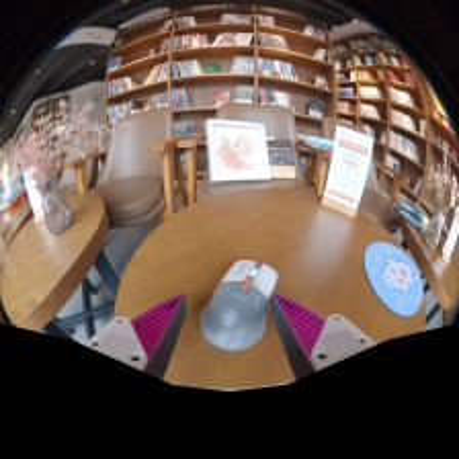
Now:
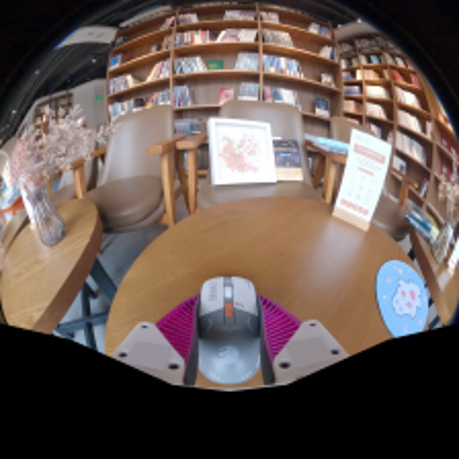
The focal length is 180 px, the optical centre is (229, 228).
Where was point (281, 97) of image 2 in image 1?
[275, 99]
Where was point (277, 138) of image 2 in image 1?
[271, 138]
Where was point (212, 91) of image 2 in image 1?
[208, 94]
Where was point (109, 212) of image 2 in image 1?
[113, 206]
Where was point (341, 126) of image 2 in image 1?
[332, 125]
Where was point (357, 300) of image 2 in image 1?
[346, 272]
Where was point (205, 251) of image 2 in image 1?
[208, 231]
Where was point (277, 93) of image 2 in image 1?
[271, 95]
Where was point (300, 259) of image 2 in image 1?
[291, 237]
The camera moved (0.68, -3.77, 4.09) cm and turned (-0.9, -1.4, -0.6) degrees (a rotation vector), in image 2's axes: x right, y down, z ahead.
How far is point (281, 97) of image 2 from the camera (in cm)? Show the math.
Match in image 1: (275, 99)
Lens distortion: too large to triangulate
Estimated depth ≈ 131.6 cm
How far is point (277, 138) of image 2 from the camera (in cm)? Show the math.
Match in image 1: (271, 138)
Lens distortion: too large to triangulate
Estimated depth ≈ 78.9 cm
